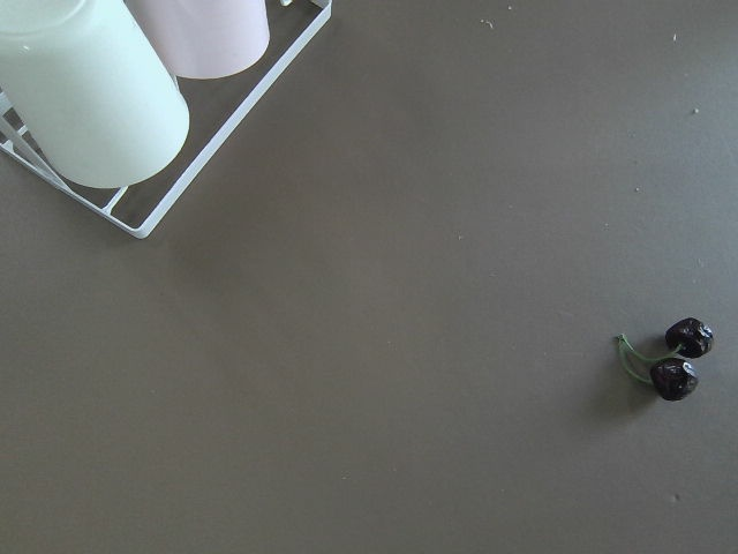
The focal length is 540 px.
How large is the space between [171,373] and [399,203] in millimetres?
189

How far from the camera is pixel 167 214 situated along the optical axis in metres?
0.356

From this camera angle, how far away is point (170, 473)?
1.035ft

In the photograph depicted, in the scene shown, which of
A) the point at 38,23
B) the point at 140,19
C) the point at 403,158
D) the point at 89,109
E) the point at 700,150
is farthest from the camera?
the point at 700,150

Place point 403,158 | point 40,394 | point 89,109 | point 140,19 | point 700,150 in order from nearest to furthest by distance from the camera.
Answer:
1. point 89,109
2. point 140,19
3. point 40,394
4. point 403,158
5. point 700,150

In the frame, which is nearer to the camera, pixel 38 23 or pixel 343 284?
pixel 38 23

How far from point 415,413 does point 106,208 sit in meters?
0.237

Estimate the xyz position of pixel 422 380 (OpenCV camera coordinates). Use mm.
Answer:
(35, 65, 350)

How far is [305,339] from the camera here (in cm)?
34.7

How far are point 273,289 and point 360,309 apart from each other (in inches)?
2.31

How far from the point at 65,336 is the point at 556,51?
1.370ft

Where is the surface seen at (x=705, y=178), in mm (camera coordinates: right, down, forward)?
(265, -80, 423)

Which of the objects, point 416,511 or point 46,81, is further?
point 416,511

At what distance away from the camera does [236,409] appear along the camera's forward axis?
33.0cm

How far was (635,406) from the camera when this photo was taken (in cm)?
36.5

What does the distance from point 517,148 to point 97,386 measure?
33.1 cm

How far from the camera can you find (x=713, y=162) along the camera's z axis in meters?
0.428

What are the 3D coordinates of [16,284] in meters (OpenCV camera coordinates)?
(-0.219, 0.003, 0.332)

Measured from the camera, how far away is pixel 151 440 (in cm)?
31.9

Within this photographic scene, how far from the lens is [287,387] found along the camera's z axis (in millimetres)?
338

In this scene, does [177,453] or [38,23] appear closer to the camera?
[38,23]

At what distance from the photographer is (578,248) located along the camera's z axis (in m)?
0.391

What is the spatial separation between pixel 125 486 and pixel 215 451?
0.174 feet
